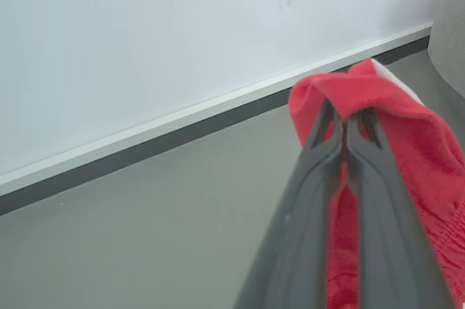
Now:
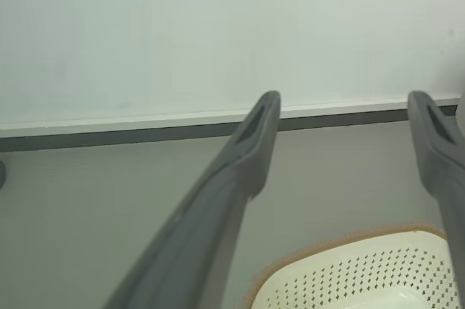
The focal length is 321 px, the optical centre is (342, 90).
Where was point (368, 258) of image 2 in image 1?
out of view
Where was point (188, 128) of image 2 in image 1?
[49, 178]
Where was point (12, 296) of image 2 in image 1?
out of view
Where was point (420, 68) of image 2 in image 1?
[368, 3]
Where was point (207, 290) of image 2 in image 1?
on the gripper
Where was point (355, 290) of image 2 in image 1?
out of view
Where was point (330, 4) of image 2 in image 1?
out of view
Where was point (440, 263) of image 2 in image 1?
out of view
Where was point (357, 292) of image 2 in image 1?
out of view
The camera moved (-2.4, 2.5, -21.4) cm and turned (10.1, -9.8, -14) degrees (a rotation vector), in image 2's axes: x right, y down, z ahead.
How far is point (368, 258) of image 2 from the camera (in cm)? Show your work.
Match in image 1: out of view, so can't triangulate
Depth by eye ≈ 45.6 cm
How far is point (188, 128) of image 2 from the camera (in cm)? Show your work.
Match in image 1: (49, 178)
Lens distortion: too large to triangulate
Depth by eye ≈ 67.5 cm
